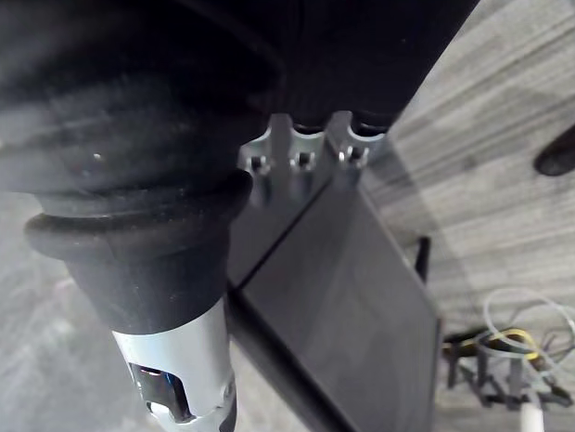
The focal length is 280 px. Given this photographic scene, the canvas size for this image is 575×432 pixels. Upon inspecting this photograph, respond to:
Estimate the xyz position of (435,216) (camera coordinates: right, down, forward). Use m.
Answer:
(0.357, 0.002, 0.691)

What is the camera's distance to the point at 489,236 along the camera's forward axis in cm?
66.2

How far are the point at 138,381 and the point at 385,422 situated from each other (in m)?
0.381

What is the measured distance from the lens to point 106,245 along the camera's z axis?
5.6 cm

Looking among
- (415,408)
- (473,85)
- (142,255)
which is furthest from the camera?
(473,85)

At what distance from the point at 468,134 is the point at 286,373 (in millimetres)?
567

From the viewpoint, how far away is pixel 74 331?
17.1cm

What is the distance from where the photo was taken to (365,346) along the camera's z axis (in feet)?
1.212

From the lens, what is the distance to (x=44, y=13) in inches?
1.38

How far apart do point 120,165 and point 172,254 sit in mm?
22

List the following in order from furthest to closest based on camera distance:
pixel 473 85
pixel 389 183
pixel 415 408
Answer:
pixel 389 183
pixel 473 85
pixel 415 408

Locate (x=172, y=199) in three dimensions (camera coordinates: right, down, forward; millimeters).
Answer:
(-25, -4, 60)

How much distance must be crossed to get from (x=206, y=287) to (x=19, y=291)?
0.164m

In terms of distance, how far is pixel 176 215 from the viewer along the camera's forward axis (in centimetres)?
6.0

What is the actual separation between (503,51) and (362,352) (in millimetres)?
539

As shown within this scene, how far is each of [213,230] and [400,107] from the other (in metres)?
0.075

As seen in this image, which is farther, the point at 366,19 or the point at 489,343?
the point at 489,343

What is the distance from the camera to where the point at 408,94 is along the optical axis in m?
0.091

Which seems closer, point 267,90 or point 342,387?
point 267,90

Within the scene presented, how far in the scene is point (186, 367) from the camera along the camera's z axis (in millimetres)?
81

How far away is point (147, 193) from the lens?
5.7 centimetres

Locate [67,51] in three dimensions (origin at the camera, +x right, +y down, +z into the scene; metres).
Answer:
(-0.032, -0.024, 0.039)

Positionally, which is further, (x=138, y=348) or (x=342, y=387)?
(x=342, y=387)
